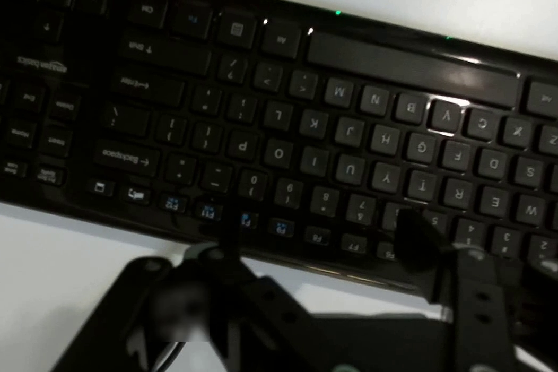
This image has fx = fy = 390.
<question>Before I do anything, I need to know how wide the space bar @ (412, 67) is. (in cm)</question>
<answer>about 1.7 cm</answer>
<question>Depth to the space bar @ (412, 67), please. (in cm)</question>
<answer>about 20.2 cm</answer>
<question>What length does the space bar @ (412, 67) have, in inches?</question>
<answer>about 4.4 in</answer>
